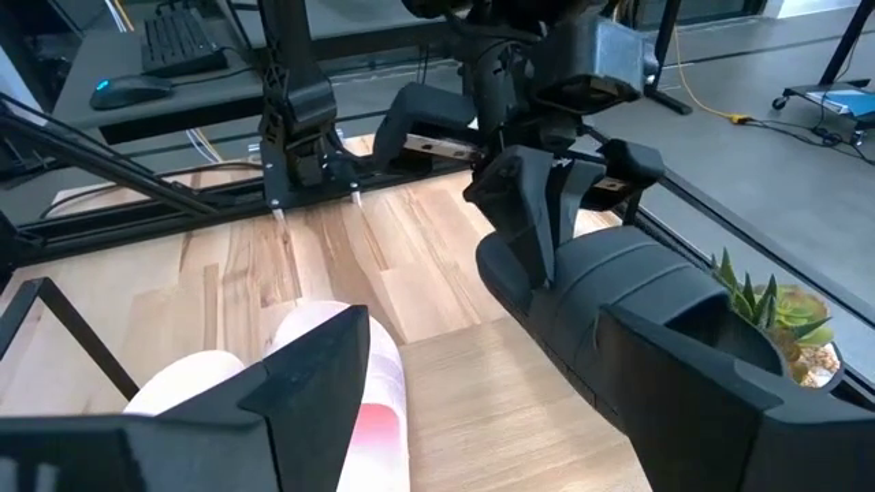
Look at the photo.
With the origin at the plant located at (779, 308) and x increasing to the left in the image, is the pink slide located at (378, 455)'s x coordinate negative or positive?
positive

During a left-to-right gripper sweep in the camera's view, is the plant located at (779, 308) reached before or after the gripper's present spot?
after

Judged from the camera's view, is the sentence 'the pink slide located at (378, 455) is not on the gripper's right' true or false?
true

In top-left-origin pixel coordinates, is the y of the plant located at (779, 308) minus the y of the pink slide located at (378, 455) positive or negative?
negative

